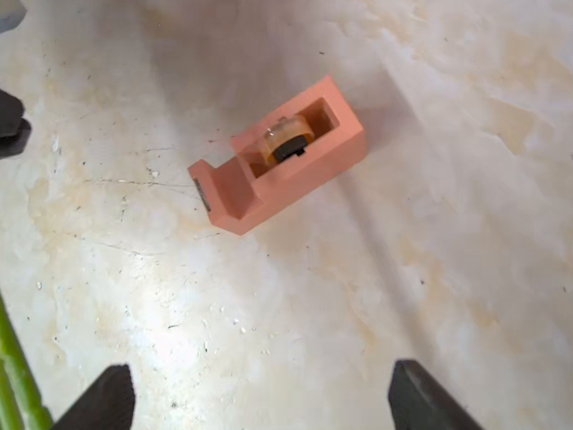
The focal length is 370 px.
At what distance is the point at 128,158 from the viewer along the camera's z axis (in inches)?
13.01

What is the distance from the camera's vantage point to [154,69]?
34.1 cm

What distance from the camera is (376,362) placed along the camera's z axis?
26.4 centimetres

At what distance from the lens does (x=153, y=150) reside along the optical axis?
0.326m

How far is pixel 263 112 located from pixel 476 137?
16.2cm

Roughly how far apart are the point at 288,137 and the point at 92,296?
8.66 inches

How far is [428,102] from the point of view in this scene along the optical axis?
0.932ft

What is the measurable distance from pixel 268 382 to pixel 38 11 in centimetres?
44.2

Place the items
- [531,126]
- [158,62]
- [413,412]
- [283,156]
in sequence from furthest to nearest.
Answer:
[158,62] → [531,126] → [283,156] → [413,412]

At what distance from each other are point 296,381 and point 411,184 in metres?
0.156

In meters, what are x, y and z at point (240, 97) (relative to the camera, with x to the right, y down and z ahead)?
(-0.041, -0.098, 0.317)

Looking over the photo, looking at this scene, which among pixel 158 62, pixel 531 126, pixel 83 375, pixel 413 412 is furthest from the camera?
pixel 158 62

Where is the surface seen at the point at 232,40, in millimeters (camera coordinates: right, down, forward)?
(-51, -151, 328)

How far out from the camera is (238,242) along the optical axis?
0.975 feet

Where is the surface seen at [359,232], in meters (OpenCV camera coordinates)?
(0.052, 0.011, 0.280)

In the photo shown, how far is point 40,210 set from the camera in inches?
13.44

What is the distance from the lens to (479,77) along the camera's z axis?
28.0cm

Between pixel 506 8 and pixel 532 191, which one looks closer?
pixel 532 191

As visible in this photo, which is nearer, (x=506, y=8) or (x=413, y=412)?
(x=413, y=412)

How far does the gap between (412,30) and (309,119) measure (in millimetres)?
122

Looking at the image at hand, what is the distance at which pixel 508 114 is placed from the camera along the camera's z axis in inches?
10.71

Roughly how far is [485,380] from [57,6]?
20.17 inches
